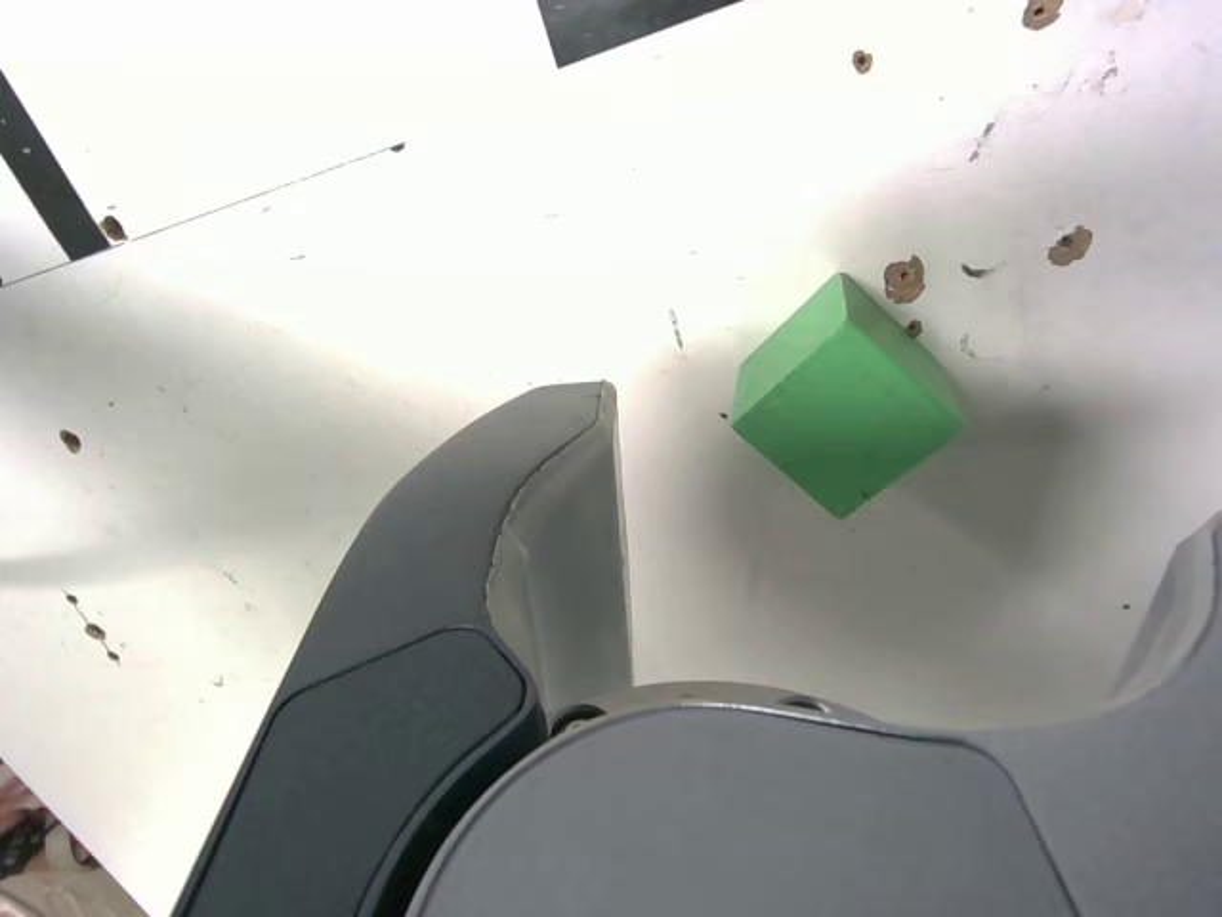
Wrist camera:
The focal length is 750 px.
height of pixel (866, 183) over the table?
It's 0 cm up.
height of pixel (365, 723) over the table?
Its height is 17 cm.
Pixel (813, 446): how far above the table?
Its height is 4 cm.
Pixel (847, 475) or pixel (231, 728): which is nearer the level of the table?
It's pixel (231, 728).
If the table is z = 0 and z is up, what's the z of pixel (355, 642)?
It's 16 cm up.
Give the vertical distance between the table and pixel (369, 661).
Its height is 16 cm.
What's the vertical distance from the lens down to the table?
It's 21 cm up.
